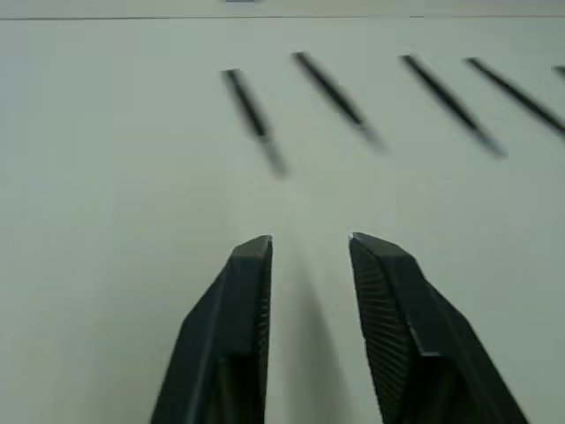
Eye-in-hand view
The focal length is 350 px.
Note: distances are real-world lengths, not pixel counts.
1. The spot at pixel (261, 273) to the spot at pixel (286, 143), how far? Tell me briefly.
About 0.114 meters.
2. Is the spot at pixel (439, 108) at less than 0.28 meters from the camera?
yes
3. Please report the distance between the lens and the spot at pixel (261, 273). Tell me briefly.
I'd say 0.072 meters.
4. Which is closer to where the photo was taken from, the spot at pixel (241, 139) or the spot at pixel (404, 350)? Tell me briefly.
Closer: the spot at pixel (404, 350)
